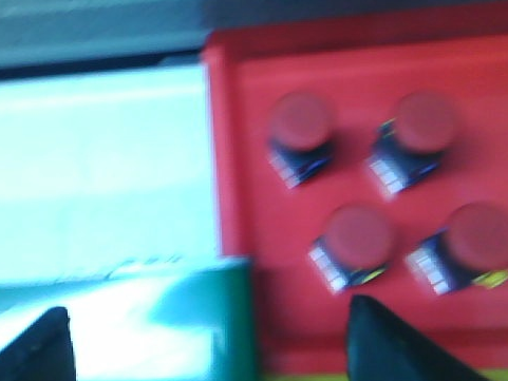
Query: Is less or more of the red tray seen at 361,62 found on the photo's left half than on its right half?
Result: less
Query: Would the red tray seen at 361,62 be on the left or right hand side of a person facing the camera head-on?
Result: left
